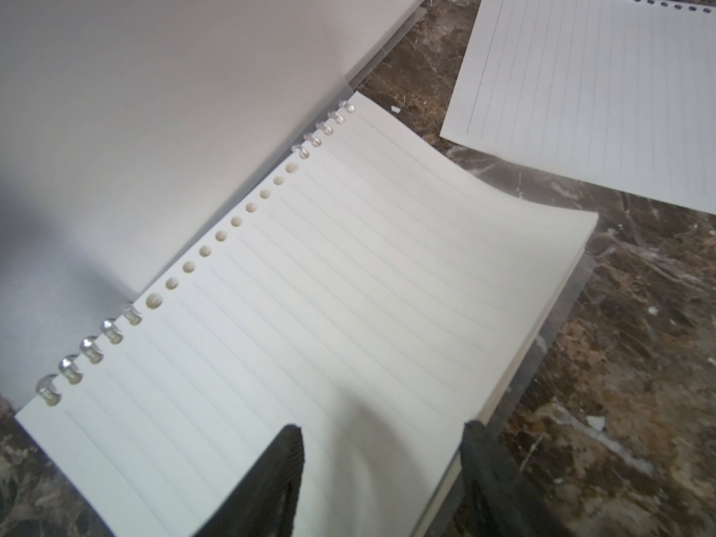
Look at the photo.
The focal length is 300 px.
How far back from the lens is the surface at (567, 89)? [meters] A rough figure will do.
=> The camera sees the surface at (567, 89) at a depth of 0.18 m.
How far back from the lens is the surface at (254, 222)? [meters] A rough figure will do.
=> The camera sees the surface at (254, 222) at a depth of 0.16 m.
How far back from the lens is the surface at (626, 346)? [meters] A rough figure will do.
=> The camera sees the surface at (626, 346) at a depth of 0.13 m.
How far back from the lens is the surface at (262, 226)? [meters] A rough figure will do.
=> The camera sees the surface at (262, 226) at a depth of 0.15 m.
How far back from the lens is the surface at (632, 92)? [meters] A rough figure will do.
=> The camera sees the surface at (632, 92) at a depth of 0.17 m.
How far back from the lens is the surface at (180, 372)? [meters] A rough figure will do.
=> The camera sees the surface at (180, 372) at a depth of 0.13 m.
